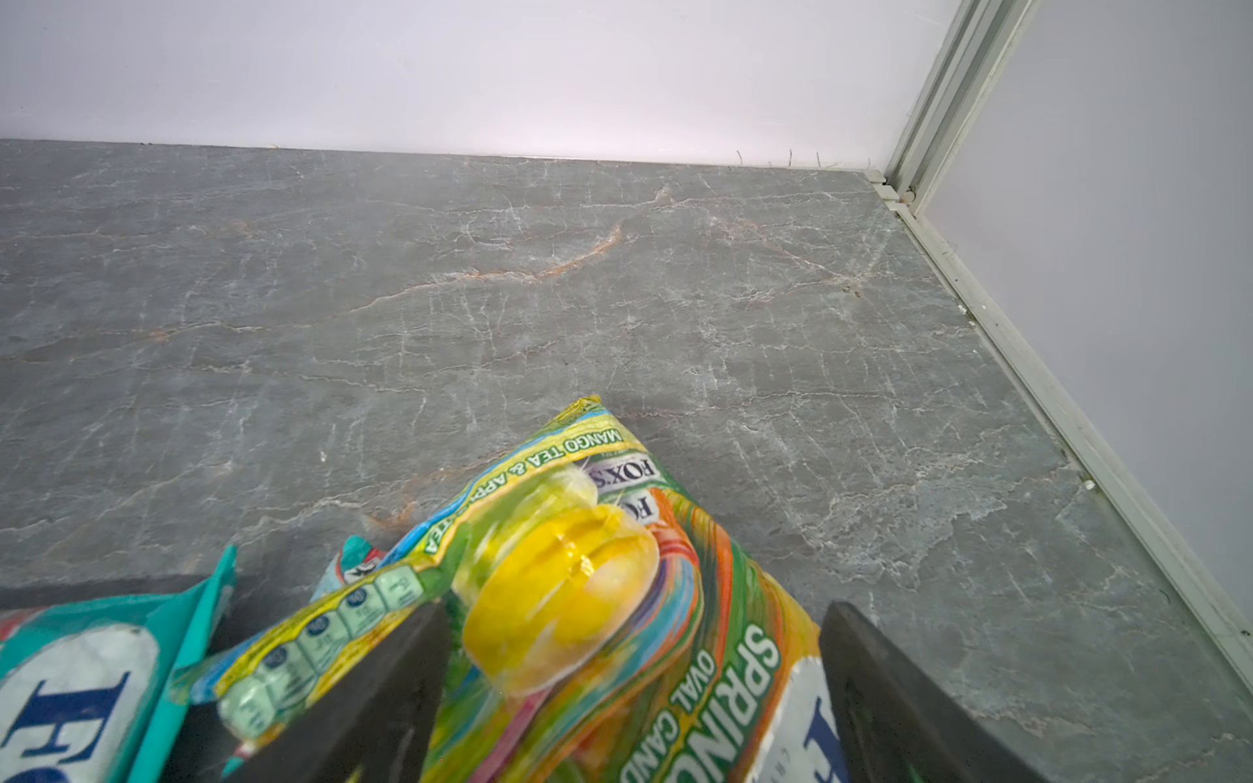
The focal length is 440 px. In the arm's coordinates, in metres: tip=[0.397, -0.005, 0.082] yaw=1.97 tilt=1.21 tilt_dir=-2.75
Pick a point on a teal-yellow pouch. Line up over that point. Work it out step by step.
Teal-yellow pouch: at (596, 562)
Going straight down, the gripper lands at: (631, 644)
Gap right in the picture ≈ -0.009 m
Gap up in the picture ≈ 0.016 m
Picture right, in the arm's axes = (cos(yaw), sin(yaw)) = (cos(1.97), sin(1.97)) = (-0.389, 0.921)
Picture up, in the arm's axes = (-sin(yaw), cos(yaw)) = (-0.921, -0.389)
Move = gap right × picture right + gap up × picture up = -0.009 × (-0.389, 0.921) + 0.016 × (-0.921, -0.389) = (-0.011, -0.015) m
New position = tip + move = (0.397, -0.005) + (-0.011, -0.015) = (0.386, -0.020) m
Length of the move = √((-0.011)² + (-0.015)²) = 0.019 m
Lined up before moving (within 0.02 m)? 0.019 < 0.02, so yes
